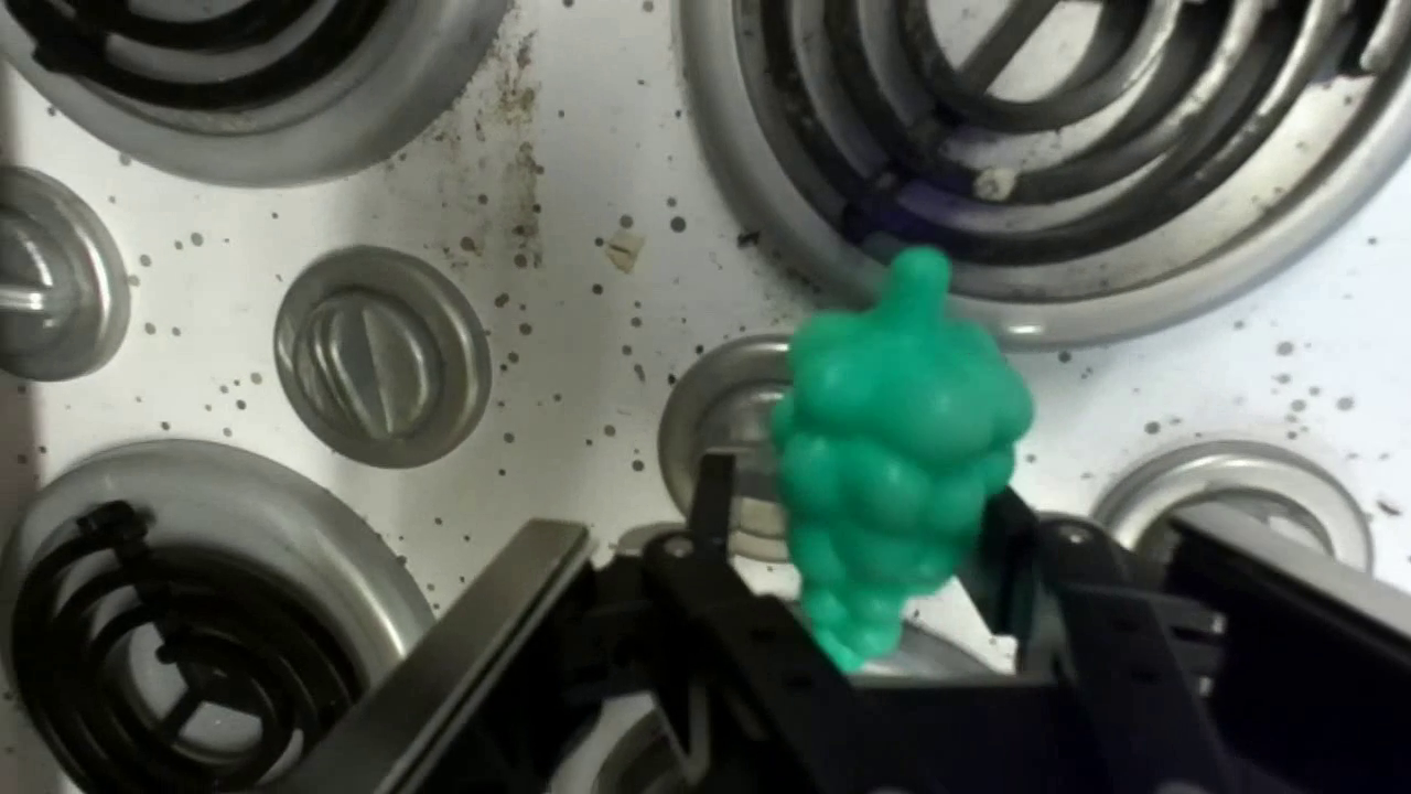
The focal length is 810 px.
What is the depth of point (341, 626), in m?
0.208
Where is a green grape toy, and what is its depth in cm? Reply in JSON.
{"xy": [904, 417], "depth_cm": 12.7}
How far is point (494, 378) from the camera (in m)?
0.193
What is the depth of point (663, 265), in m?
0.179
